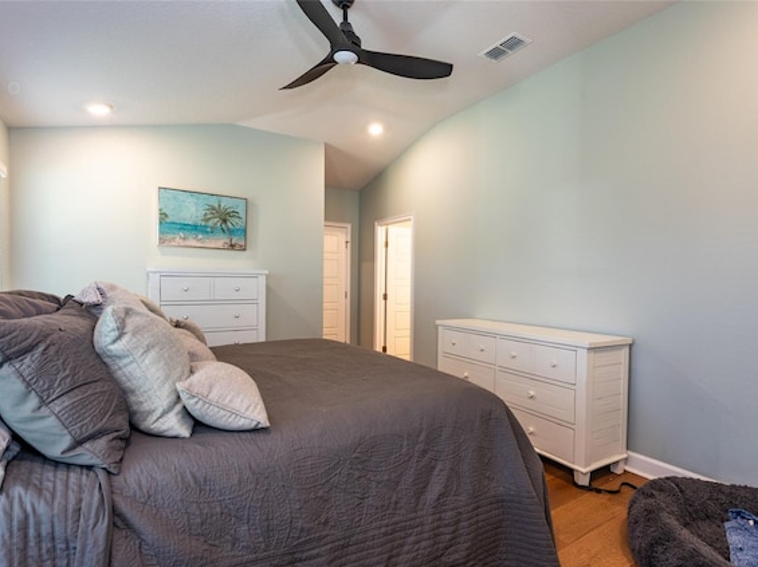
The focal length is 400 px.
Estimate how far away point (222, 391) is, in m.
1.127
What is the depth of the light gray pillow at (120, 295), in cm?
149.1
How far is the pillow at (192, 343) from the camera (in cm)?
155.9
